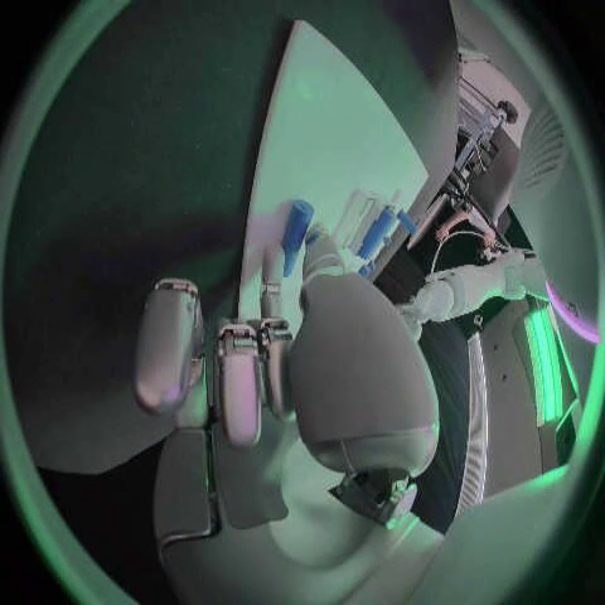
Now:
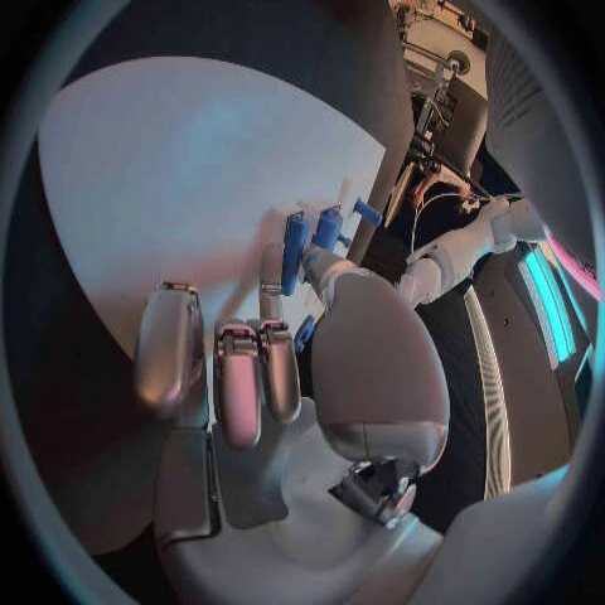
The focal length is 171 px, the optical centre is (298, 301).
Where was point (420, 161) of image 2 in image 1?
[452, 196]
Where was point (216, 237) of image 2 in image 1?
[329, 185]
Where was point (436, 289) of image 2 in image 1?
[447, 311]
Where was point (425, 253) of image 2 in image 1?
[443, 277]
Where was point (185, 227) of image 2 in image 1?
[320, 166]
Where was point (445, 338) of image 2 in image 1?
[443, 372]
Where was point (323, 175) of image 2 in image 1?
[388, 177]
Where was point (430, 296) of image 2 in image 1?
[441, 316]
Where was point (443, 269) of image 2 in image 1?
[455, 295]
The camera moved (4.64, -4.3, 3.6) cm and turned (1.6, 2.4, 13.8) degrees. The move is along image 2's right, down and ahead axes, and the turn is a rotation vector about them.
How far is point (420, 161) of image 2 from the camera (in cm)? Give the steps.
In image 1: (452, 196)
Lens distortion: too large to triangulate
Depth by eye ≈ 53.5 cm
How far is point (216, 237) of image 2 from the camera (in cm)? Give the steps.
In image 1: (329, 185)
Lens distortion: too large to triangulate
Depth by eye ≈ 8.5 cm
